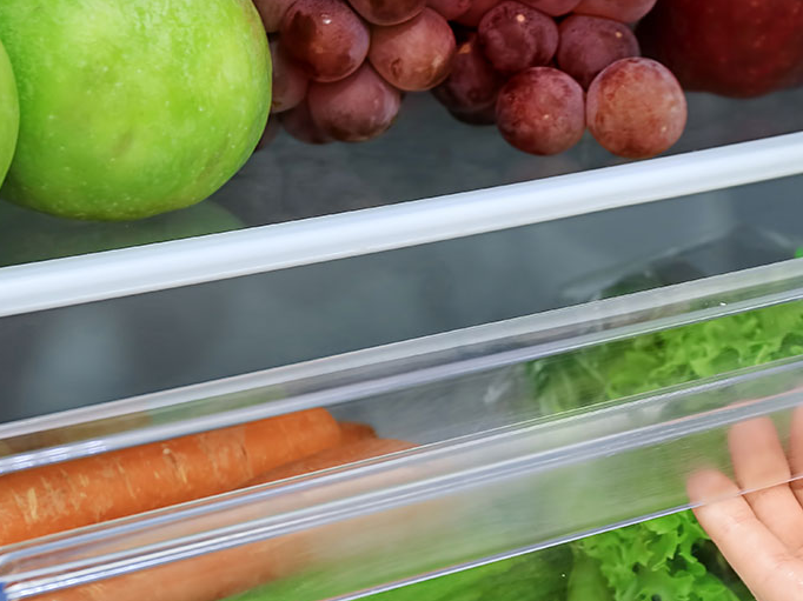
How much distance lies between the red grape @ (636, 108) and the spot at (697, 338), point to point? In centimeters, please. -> 6.7 centimeters.
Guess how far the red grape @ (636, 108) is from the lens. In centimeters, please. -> 52.8 centimeters.
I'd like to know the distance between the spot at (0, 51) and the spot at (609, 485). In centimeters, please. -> 16.3 centimeters.
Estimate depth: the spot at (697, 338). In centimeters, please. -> 49.9 centimeters.
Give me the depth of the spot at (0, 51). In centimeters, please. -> 44.6 centimeters.
